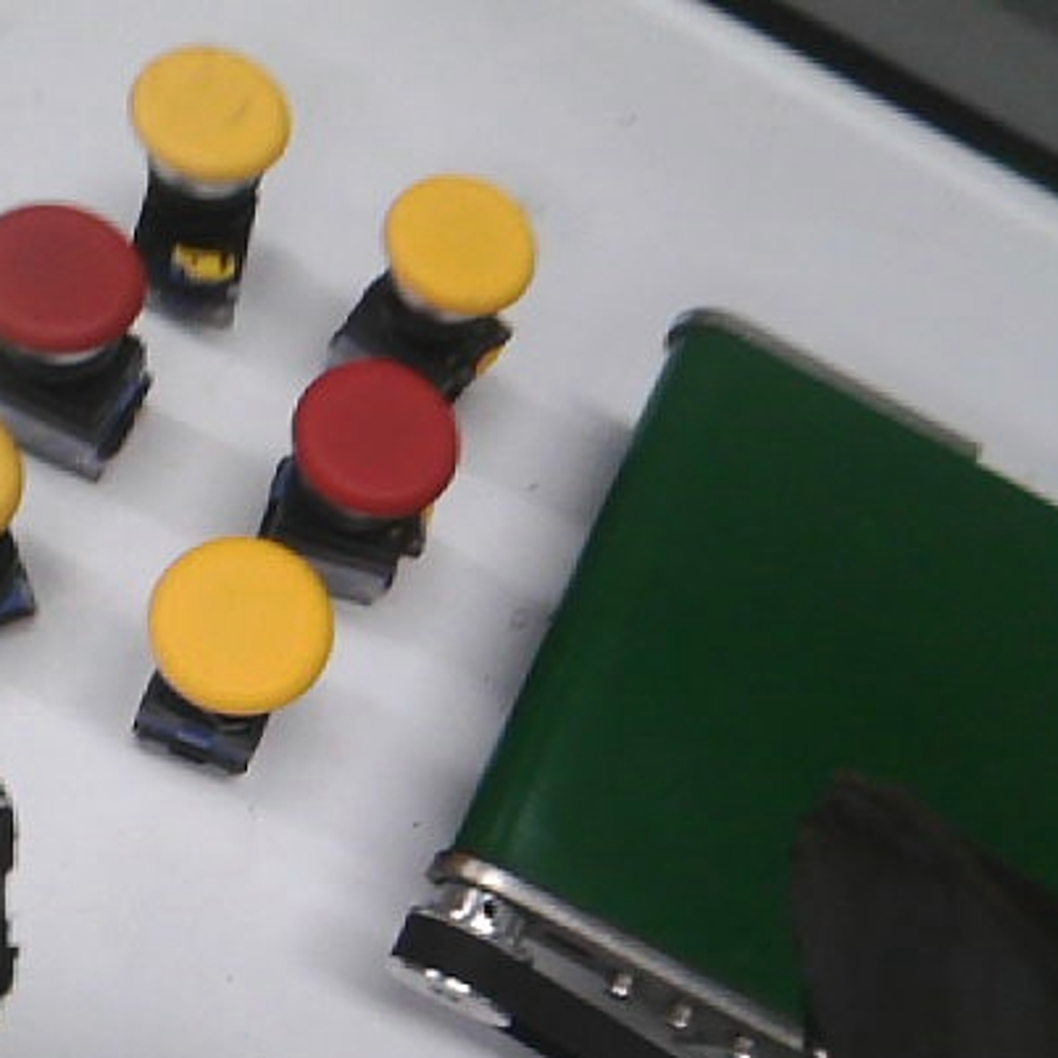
If I want a cropped picture showing the yellow button at x=240, y=611 without the red button at x=53, y=277, should I cut from the left or right side?
Answer: left
Trimming the image upward from its lower edge, which of the red button at x=53, y=277 or the yellow button at x=240, y=611 is the first to be trimmed off?
Answer: the yellow button
If you pan a magnifier upward starting at the photo's bottom edge, which of the red button at x=53, y=277 or the yellow button at x=240, y=611 does it pass over first?
Answer: the yellow button
Is it wrong to say that the red button at x=53, y=277 sits left of the yellow button at x=240, y=611 from the camera's point of view?
Answer: no
